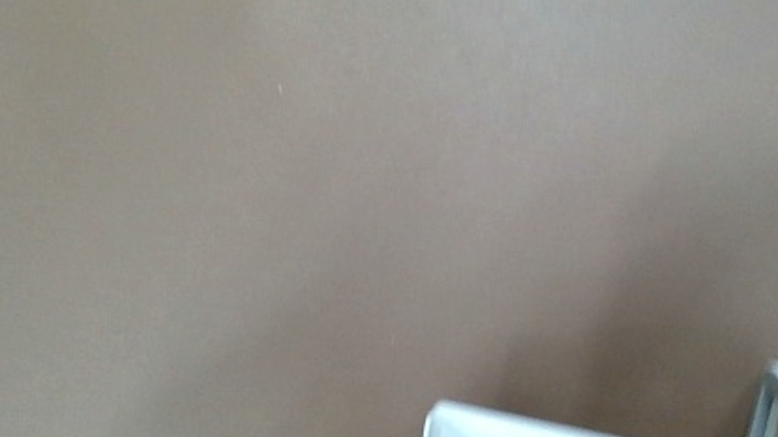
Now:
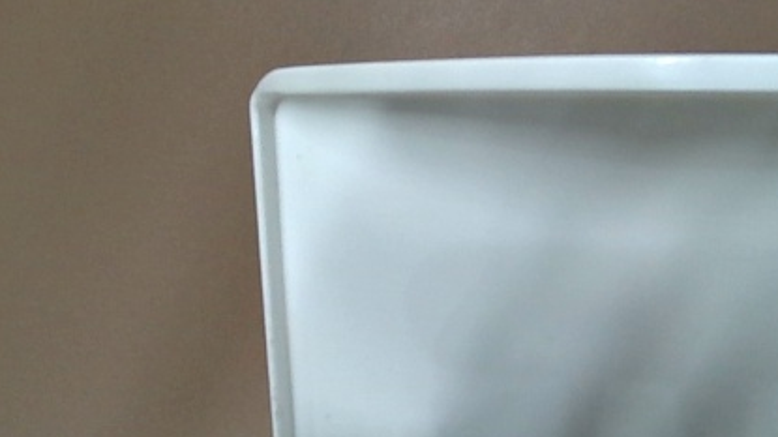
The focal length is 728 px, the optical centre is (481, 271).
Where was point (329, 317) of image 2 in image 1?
out of view
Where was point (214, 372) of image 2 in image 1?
out of view
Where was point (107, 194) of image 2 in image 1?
[257, 343]
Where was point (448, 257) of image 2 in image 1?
out of view
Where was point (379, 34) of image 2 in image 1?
[469, 281]
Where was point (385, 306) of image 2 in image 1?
out of view
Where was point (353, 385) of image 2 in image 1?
out of view
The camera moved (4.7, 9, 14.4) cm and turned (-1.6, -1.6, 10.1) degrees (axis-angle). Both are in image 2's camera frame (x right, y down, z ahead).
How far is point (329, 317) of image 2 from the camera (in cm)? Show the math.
Match in image 1: out of view, so can't triangulate
Depth ~ 17.0 cm
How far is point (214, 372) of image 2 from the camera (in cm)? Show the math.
Match in image 1: out of view, so can't triangulate
Depth ~ 33.8 cm
